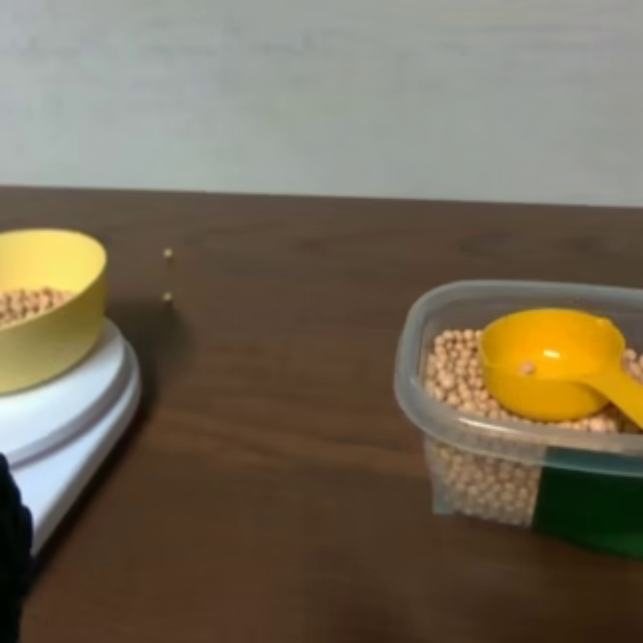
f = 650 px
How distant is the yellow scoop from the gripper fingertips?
24.4 cm
